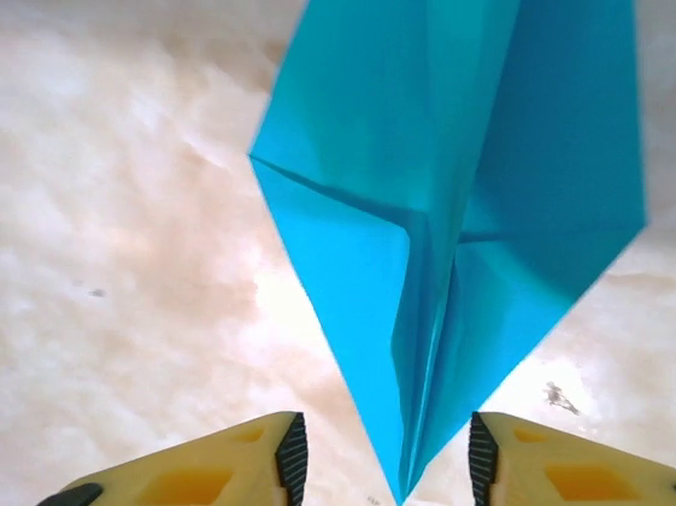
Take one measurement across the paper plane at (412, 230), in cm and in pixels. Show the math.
Actual span ~ 11.4 cm
Edge pixels: (281, 237), (645, 218)
Apparent span = sqrt((645 - 281)**2 + (237 - 218)**2) = 364 px
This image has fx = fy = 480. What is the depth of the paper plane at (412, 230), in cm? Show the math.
Depth = focal length * actual span / apparent span = 480 * 11.4 / 364 = 15.0 cm
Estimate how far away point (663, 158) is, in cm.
13.1
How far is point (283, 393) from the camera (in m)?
0.183
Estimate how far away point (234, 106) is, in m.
0.155
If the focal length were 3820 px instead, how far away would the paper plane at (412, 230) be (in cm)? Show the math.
Depth = focal length * actual span / apparent span = 3820 * 11.4 / 364 = 119.6 cm
